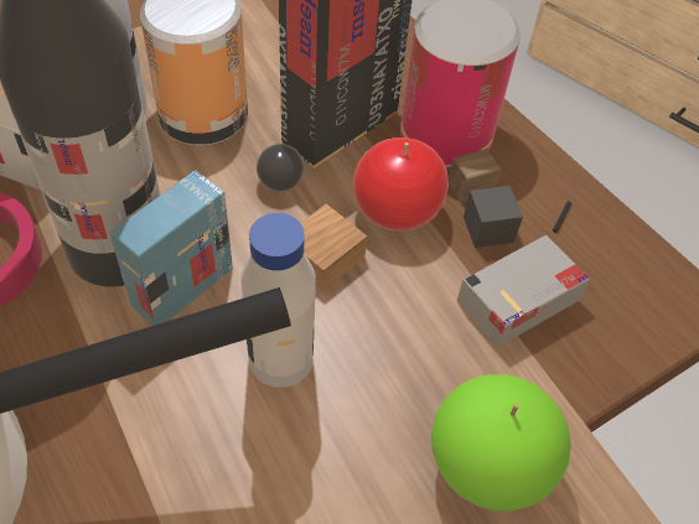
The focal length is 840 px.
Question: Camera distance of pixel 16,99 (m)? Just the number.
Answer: 0.453

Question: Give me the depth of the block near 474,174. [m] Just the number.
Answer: 0.629

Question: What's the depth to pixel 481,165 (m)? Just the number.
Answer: 0.635

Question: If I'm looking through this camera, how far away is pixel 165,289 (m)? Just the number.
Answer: 0.547

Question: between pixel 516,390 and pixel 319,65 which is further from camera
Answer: pixel 319,65

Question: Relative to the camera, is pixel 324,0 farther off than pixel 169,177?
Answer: No

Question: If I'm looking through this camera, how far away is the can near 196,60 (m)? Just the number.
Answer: 0.599

